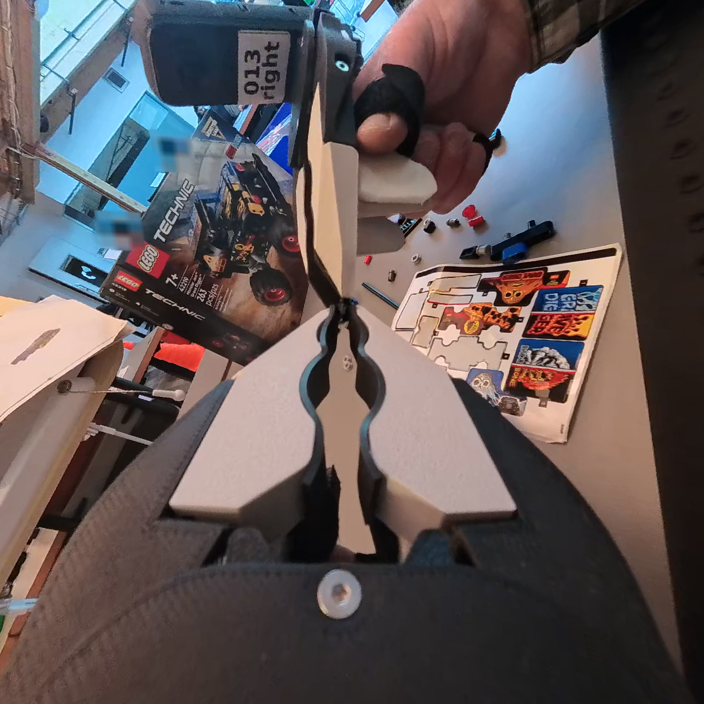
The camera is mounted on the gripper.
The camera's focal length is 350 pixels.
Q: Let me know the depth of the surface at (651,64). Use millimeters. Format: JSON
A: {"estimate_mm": 189}
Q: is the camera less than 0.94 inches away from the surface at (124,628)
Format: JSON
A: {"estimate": false}
